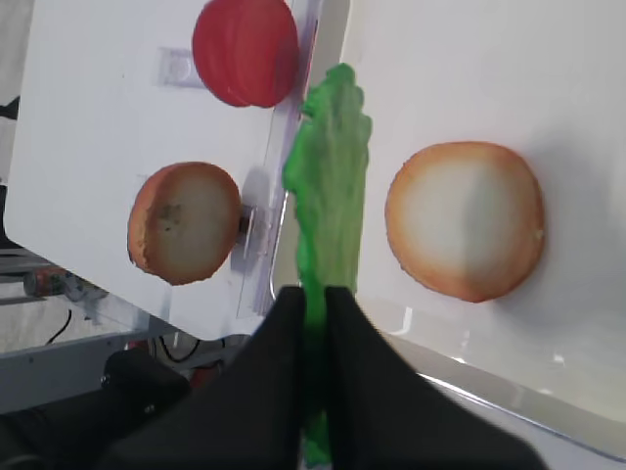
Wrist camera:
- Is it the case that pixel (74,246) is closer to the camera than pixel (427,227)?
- nope
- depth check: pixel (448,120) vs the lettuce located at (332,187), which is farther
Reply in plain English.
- Farther: pixel (448,120)
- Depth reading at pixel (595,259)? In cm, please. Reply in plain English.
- That's 26.2 cm.
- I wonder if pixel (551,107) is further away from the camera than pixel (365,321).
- yep
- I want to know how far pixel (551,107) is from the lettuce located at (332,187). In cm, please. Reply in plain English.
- Looks like 21.3 cm.
